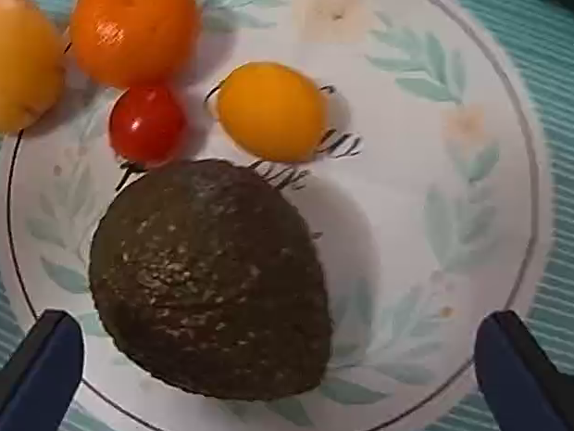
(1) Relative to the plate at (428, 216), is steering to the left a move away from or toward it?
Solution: away from
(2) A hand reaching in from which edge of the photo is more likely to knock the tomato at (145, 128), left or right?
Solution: left
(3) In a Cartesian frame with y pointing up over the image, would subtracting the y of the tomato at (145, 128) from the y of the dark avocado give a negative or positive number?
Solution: negative
